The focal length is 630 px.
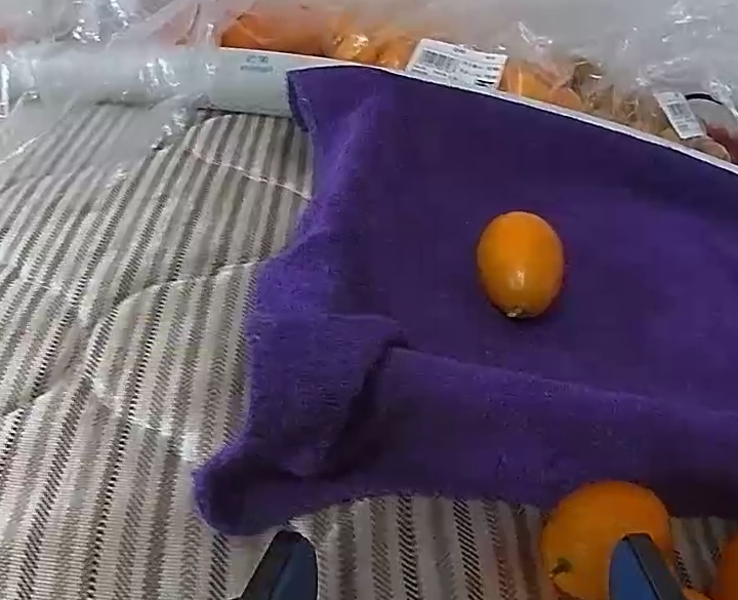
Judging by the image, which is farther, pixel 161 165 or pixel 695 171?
pixel 695 171

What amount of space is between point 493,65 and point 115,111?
0.223m

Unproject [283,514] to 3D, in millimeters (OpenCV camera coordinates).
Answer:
(-22, 52, 149)

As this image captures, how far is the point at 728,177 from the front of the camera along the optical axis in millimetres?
313

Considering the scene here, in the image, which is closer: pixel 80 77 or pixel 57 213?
pixel 57 213

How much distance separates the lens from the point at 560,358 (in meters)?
0.208

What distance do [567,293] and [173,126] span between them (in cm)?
21.3

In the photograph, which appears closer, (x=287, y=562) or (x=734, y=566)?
(x=287, y=562)

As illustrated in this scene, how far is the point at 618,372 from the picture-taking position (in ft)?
0.678

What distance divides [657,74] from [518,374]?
1.056 ft

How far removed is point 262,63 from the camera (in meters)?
0.312

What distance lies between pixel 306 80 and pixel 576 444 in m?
0.210

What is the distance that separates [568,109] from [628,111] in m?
0.042

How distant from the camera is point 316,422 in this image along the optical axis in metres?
0.133

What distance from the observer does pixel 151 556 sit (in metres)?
0.136

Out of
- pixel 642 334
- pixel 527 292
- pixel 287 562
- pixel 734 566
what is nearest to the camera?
pixel 287 562

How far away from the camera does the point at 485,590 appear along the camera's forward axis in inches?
5.59

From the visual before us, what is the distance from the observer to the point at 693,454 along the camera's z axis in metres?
0.152

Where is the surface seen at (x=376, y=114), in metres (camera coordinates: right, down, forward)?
(0.002, -0.080, 0.263)

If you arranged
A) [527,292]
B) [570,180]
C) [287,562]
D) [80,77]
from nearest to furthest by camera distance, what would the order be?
[287,562], [527,292], [80,77], [570,180]

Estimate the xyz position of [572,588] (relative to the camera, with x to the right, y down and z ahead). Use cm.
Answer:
(4.6, 6.6, 12.9)

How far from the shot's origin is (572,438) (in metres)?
0.151

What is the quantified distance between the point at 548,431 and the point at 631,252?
156 mm
